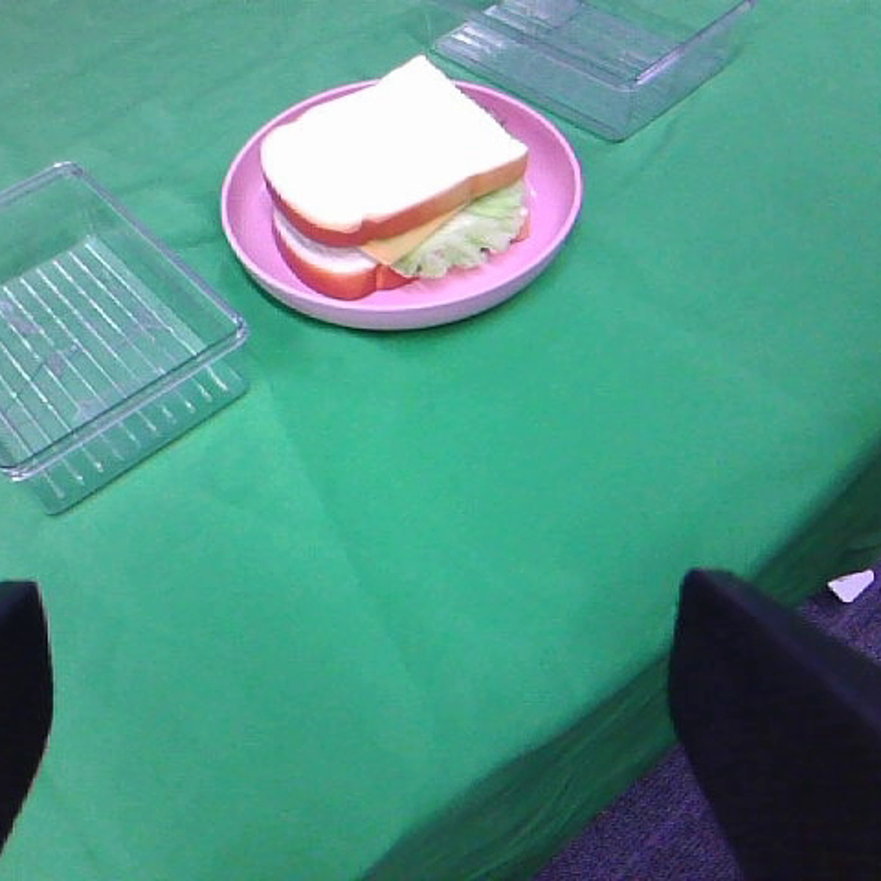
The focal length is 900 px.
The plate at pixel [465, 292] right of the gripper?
Yes.
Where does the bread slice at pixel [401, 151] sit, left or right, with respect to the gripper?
Right.
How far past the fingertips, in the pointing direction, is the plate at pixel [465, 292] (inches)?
14.5 in.
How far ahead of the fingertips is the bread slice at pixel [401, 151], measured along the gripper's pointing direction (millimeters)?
421 mm.
